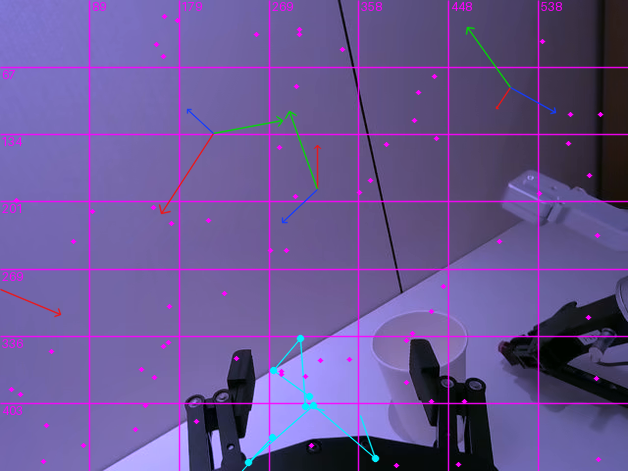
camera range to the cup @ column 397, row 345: 39.5 cm.
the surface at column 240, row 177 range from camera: 47.7 cm.
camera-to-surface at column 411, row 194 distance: 62.0 cm.
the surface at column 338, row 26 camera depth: 50.3 cm.
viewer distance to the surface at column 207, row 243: 47.2 cm.
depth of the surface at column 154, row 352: 46.2 cm.
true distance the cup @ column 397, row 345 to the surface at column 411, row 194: 29.3 cm.
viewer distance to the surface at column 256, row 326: 52.6 cm.
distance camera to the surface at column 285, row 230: 52.1 cm.
